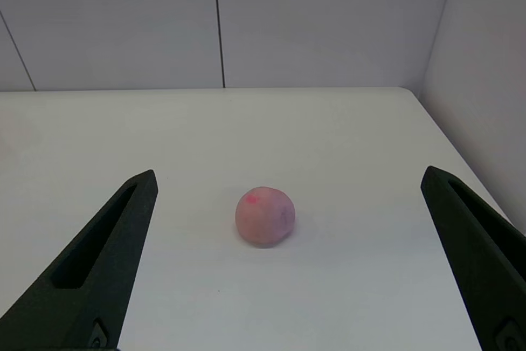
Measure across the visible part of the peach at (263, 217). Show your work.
Physical span ≈ 5.8 cm
Edges: (235, 217), (295, 217)
Span in pixels = 295 - 235 = 60 px
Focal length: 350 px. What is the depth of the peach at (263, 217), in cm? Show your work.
Distance from the camera = focal length * physical span / span in pixels = 350 * 5.8 / 60 = 33.8 cm
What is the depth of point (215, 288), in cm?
30.8
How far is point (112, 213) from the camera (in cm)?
9.7
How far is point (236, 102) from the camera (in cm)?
62.1
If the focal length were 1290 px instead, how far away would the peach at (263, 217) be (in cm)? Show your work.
Distance from the camera = focal length * physical span / span in pixels = 1290 * 5.8 / 60 = 124.7 cm
